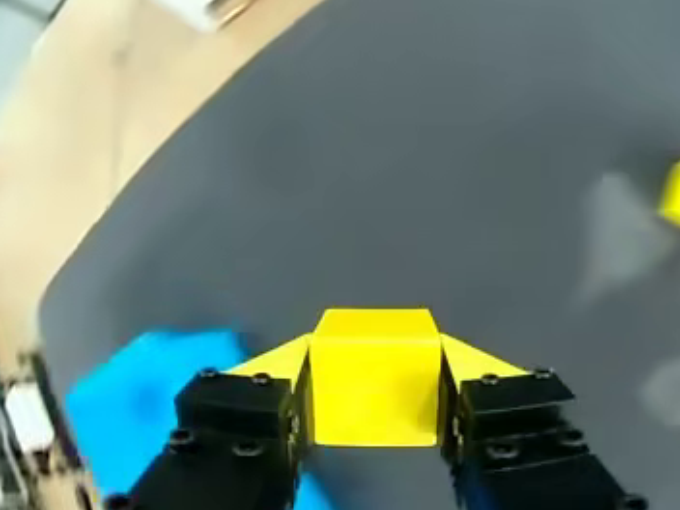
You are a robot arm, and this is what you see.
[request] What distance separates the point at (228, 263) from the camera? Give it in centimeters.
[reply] 28.6
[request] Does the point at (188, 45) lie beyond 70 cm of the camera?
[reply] Yes
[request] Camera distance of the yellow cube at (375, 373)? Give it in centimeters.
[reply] 10.3
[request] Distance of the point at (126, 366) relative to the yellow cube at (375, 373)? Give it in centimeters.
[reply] 20.8
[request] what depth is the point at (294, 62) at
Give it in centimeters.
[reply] 27.0
